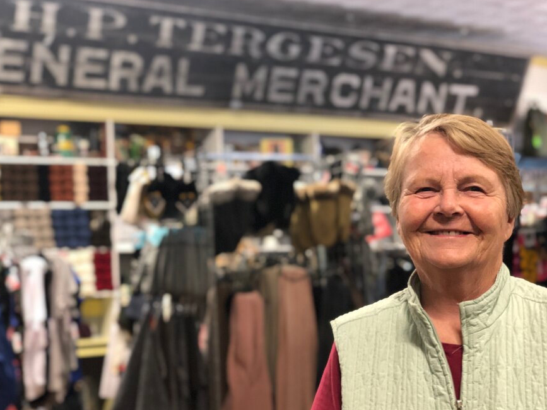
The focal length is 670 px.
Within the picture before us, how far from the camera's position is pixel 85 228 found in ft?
19.3

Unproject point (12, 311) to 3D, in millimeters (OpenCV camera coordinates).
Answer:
(-1707, 695, 4327)

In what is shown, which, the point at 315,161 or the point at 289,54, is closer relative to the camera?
the point at 315,161

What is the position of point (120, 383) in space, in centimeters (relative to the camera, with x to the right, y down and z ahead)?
(-84, 98, 364)

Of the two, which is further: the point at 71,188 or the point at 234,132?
the point at 234,132

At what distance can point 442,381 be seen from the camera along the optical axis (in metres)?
1.13

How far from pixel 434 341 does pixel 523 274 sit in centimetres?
238

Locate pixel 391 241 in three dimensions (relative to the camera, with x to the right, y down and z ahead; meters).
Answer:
(0.88, 0.27, 5.03)

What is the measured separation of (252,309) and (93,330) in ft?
10.0

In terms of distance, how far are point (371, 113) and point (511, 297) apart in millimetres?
5909

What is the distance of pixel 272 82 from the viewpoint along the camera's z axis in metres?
6.34

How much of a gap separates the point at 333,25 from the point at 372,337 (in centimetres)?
615

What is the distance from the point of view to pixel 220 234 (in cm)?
381

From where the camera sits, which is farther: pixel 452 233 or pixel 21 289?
pixel 21 289

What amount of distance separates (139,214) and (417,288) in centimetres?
292

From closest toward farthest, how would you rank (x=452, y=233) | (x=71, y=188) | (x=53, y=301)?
(x=452, y=233)
(x=53, y=301)
(x=71, y=188)

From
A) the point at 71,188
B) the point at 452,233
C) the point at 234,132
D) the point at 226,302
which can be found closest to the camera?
the point at 452,233

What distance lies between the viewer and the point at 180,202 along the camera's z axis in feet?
13.0

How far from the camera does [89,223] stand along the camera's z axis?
19.6 feet

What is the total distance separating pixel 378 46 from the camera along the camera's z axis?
6.51 m

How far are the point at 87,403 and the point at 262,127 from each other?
3.03 m

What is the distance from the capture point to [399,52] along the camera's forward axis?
6639 millimetres

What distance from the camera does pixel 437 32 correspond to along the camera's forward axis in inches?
291
